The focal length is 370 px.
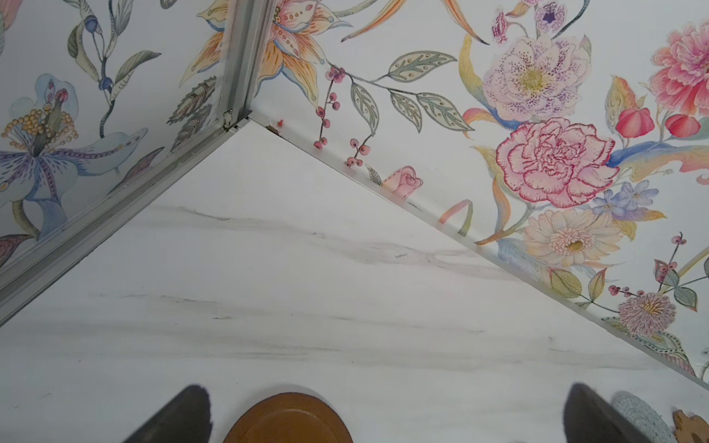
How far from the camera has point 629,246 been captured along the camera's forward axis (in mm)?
522

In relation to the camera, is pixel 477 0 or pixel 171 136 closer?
pixel 477 0

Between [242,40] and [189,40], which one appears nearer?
[189,40]

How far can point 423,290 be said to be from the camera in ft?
1.509

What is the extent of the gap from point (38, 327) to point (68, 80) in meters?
0.181

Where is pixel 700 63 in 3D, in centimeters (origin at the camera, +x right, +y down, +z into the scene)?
(39.2, -16.7, 37.1)

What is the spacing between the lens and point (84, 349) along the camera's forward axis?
297 mm

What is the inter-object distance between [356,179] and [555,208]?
304 mm

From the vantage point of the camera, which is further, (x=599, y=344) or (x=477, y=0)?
(x=599, y=344)

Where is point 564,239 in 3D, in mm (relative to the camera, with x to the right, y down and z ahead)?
(329, 26, 546)

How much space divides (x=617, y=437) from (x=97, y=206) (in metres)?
0.489

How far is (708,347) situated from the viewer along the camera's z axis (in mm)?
580

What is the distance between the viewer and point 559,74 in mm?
423

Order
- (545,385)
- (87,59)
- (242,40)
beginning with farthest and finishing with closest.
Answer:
(242,40), (545,385), (87,59)

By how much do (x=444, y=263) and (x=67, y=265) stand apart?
1.324 ft

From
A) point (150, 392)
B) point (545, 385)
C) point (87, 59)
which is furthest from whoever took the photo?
point (545, 385)

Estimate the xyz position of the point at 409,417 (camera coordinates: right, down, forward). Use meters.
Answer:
(0.054, 0.172, 0.355)

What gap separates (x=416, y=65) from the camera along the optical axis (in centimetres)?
47.0

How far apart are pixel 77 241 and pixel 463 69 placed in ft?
1.528

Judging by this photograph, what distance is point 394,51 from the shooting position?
1.536 feet

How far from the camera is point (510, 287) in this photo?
52.7 centimetres

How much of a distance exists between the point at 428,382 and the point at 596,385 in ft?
0.870

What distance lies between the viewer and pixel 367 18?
0.456m
